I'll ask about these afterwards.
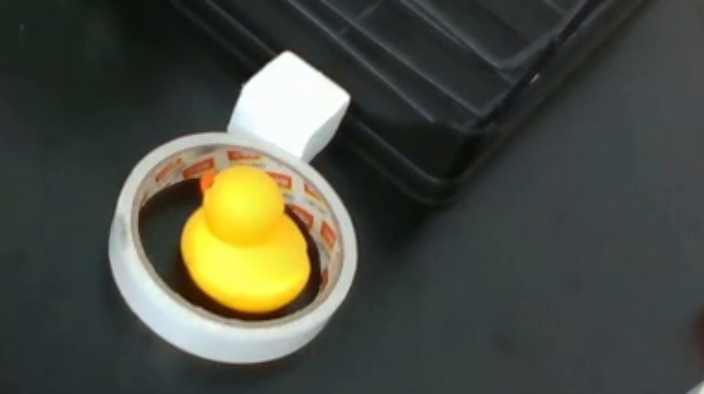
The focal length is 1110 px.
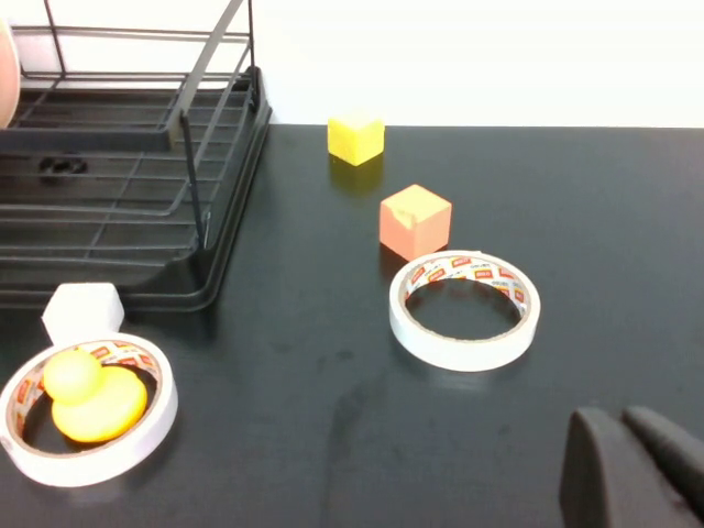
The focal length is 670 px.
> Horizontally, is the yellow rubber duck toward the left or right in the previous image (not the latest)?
left
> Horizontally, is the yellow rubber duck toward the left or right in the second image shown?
left
